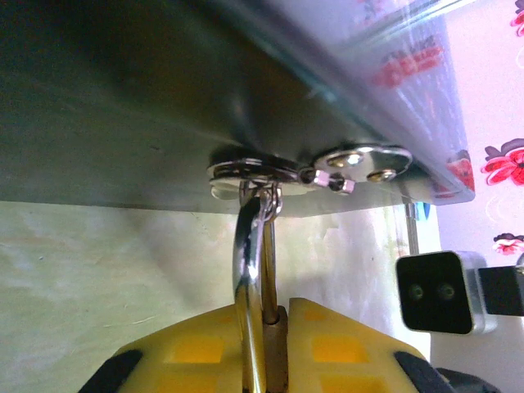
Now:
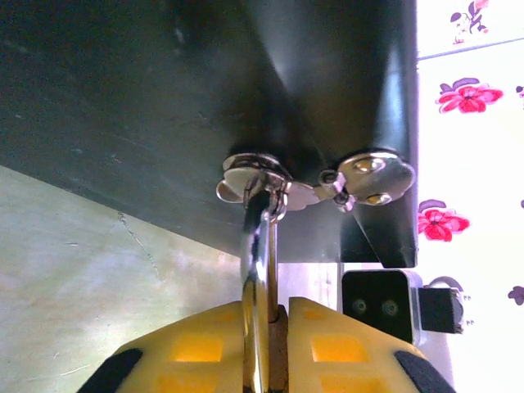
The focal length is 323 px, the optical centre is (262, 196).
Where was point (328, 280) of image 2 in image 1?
[399, 240]
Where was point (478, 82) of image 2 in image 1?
out of view
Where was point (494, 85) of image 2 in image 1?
out of view
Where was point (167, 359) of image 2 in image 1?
on the gripper
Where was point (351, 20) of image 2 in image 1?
moved
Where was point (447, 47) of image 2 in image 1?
out of view
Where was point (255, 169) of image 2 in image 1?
moved
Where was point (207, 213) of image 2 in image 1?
hidden
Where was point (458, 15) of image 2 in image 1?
out of view
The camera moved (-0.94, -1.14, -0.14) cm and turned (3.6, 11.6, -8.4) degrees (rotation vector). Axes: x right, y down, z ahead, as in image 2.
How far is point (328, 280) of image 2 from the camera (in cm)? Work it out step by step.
In image 1: (399, 240)
Lens distortion: small
Without the rotation = (399, 240) rotated by (-3.6, -11.6, 8.4) degrees = (320, 272)
Disparity in x = 320 - 328 = -8 px, too small to triangulate
Depth ~ 36.9 cm
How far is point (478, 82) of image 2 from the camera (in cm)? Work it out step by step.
In image 1: out of view, so can't triangulate
Depth ~ 67.4 cm
